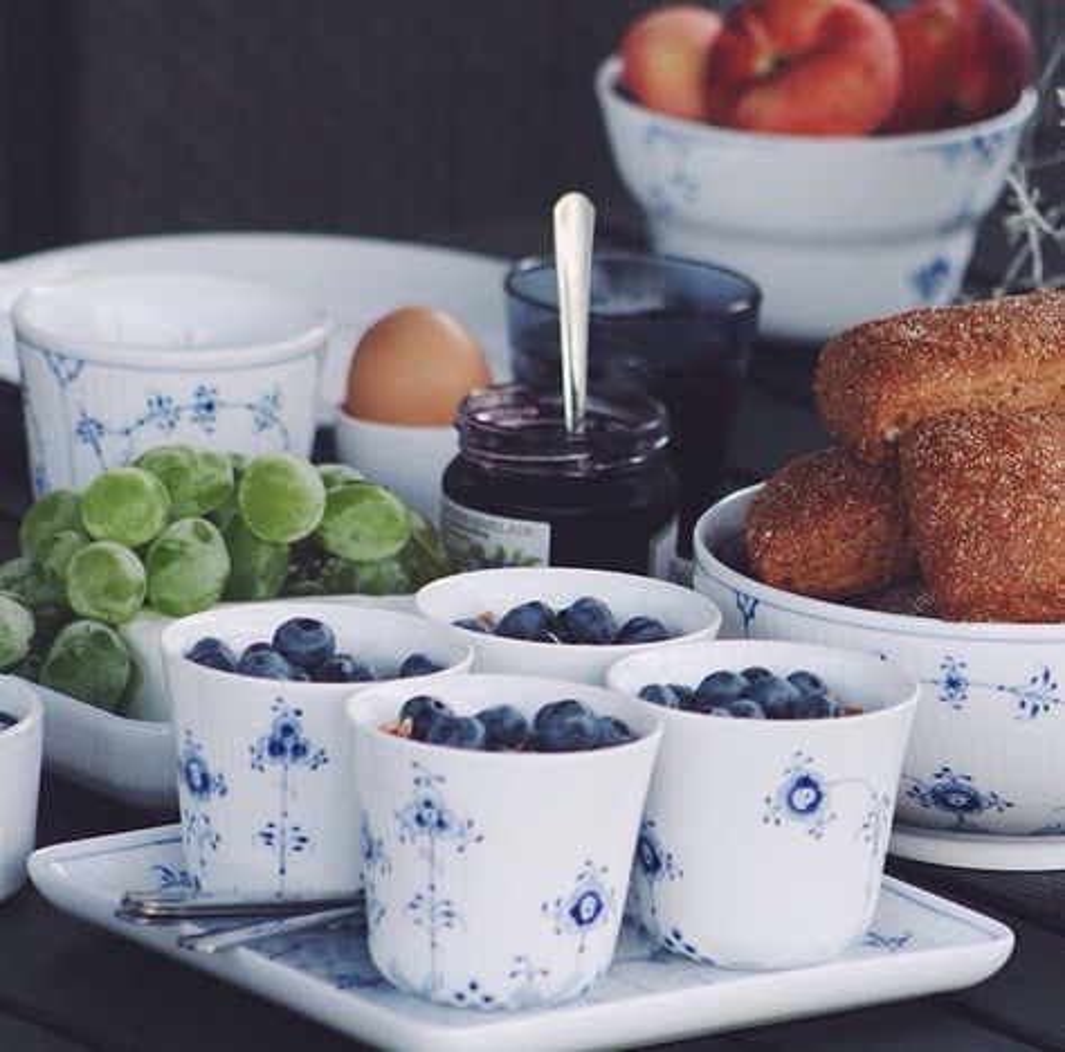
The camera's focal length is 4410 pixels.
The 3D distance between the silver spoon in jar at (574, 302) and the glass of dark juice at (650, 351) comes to 10 cm.
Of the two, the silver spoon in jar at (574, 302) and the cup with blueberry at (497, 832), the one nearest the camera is the cup with blueberry.
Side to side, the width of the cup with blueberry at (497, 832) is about 8 cm.
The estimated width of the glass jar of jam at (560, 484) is 7 cm.
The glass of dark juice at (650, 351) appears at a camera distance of 147 cm.
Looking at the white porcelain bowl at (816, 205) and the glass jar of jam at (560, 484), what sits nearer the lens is the glass jar of jam.
